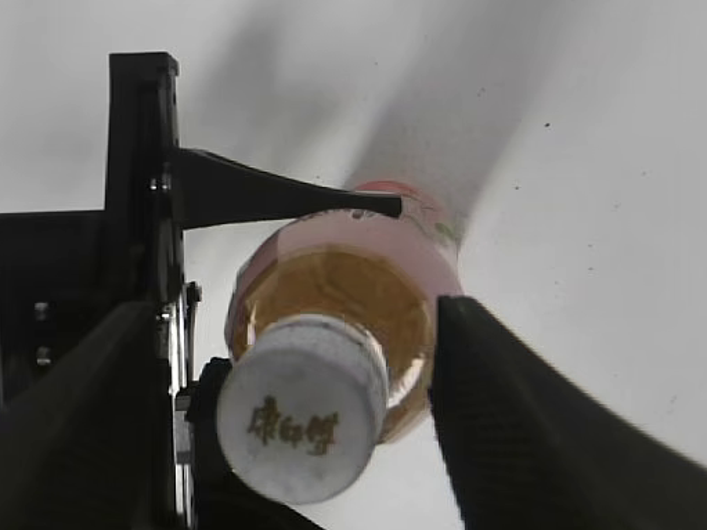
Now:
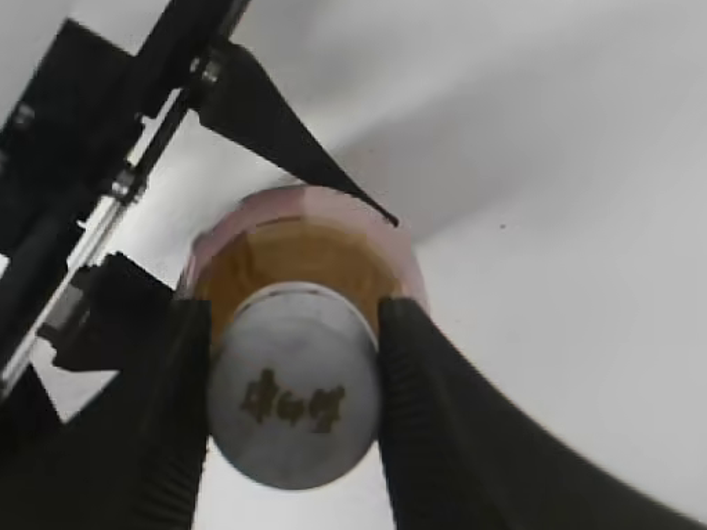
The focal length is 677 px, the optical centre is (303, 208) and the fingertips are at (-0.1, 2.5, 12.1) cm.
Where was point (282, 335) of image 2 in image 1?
[280, 367]
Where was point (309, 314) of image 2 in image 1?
[303, 347]
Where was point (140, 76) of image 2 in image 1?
[116, 220]
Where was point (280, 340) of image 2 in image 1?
[278, 371]
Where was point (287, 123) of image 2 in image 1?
[257, 179]
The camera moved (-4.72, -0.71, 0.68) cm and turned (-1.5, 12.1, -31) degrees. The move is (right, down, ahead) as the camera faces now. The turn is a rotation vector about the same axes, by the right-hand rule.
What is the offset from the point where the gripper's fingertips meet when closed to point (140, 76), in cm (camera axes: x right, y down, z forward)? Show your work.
In image 1: (116, 220)
Lens distortion: small
Corrected for the turn = (116, 220) rotated by (1.5, -12.1, 31) degrees = (-15, 57)
Disparity in x = -15 - 140 = -155 px
Pixels from centre = -15 - 303 = -318 px
Depth = (focal length × move right - pixels from centre × move ahead) / disparity = (677 × (-4.72) - (-318) × 0.68) / (-155) = (-3195.44 - (-216.24)) / (-155) = -2979.2 / (-155) = 19.2 cm
Right of the camera = (x - centre x) × depth / focal length = (140 - 303) × 19.2 / 677 = -4.6 cm
Down from the camera = (y - centre y) × depth / focal length = (76 - 208) × 19.2 / 677 = -3.7 cm
From the fingertips = (right, down, depth) - fingertips = (-4.6, -3.7, 19.2) - (-0.1, 2.5, 12.1) = (-4.5, -6.2, 7.1) cm
If I closed now, would that point be between the fingertips? no
